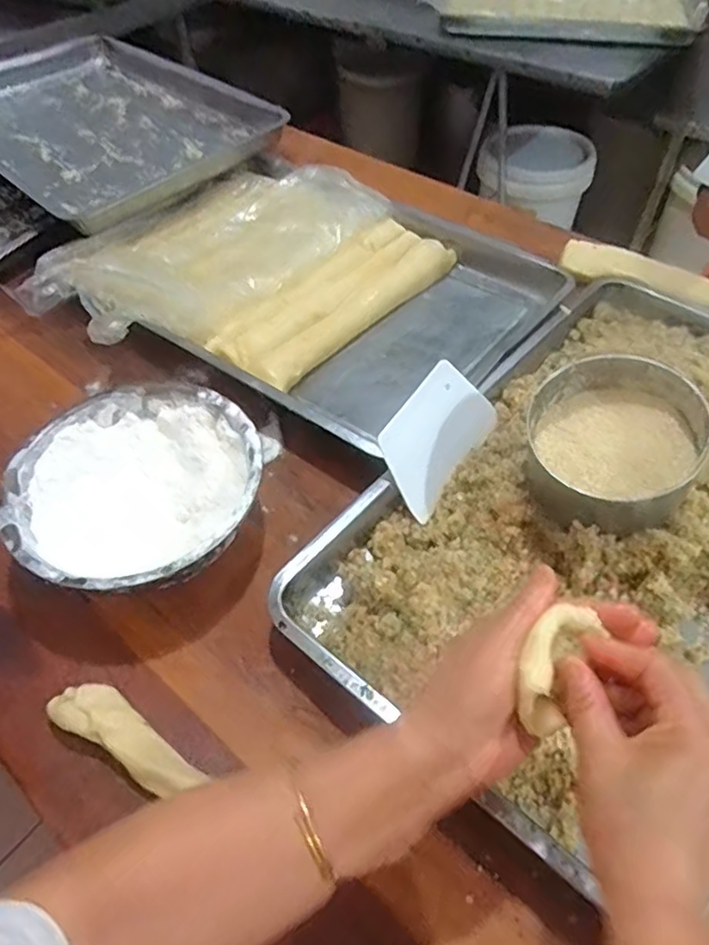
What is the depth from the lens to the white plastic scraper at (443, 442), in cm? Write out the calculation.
Opposite edges: (488, 399), (405, 503)
True size parallel to the image plane ≈ 12.9 cm
Size in the image = √((488 - 405)² + (503 - 399)²) = 133 px
Focal length ≈ 620 px
Distance = focal length × true size / size in the image = 620 × 12.9 / 133 = 60.1 cm
